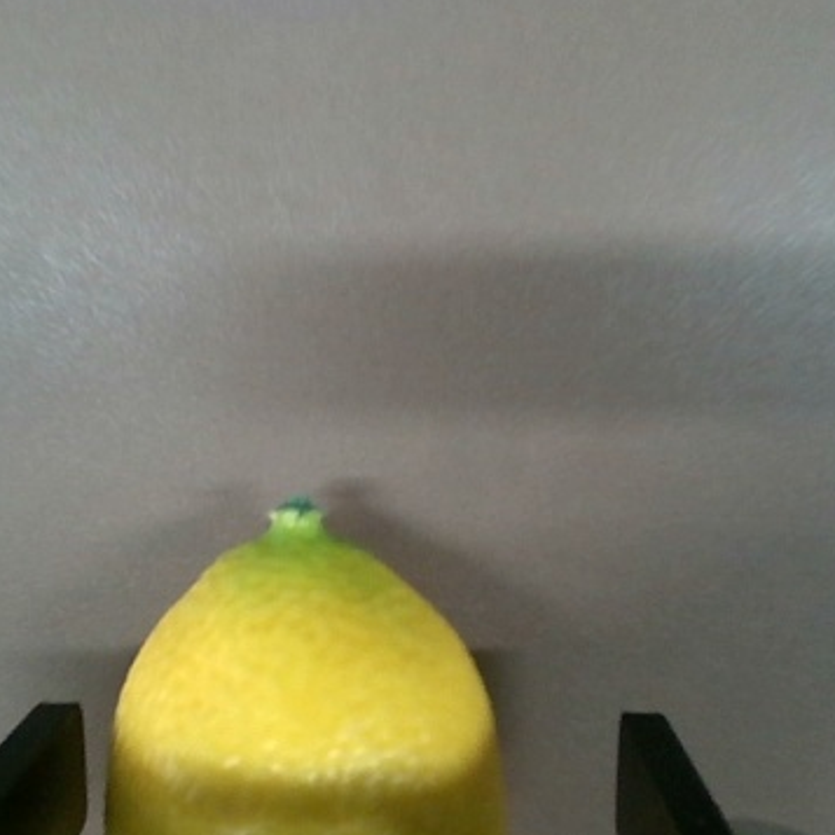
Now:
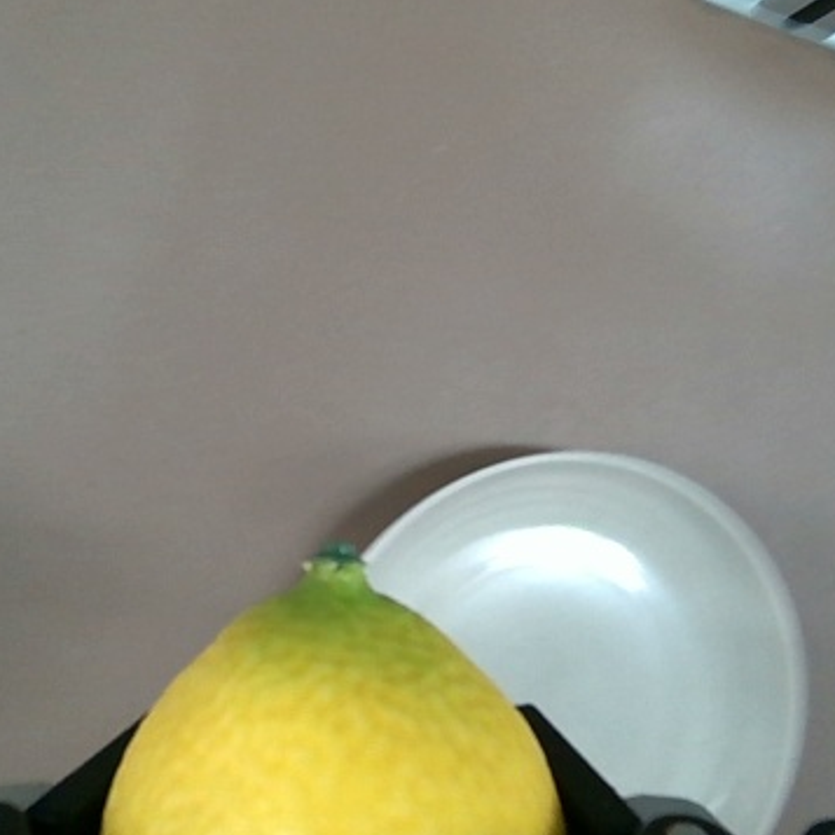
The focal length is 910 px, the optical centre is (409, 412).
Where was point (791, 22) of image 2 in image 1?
out of view
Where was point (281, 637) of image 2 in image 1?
moved
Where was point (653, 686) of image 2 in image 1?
out of view
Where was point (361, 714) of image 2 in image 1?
moved
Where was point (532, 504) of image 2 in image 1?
out of view
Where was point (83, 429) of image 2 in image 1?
out of view
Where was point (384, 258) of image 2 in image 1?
out of view
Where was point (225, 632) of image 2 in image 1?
moved
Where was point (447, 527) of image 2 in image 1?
out of view
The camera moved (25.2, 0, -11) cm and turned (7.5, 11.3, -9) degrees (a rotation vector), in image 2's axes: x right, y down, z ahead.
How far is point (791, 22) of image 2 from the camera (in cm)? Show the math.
Same point in image 1: out of view, so can't triangulate
Depth ≈ 36.6 cm
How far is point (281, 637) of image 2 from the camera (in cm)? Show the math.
Same point in image 1: it moved, so can't triangulate
Depth ≈ 11.7 cm
